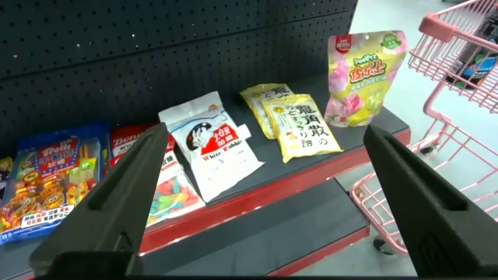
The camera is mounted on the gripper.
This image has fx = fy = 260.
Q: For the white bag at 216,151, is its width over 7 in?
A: No
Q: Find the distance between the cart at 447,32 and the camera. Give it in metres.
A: 0.484 m
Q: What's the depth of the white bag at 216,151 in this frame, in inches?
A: 19.2 in
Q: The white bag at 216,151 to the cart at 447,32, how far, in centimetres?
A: 49.6 cm
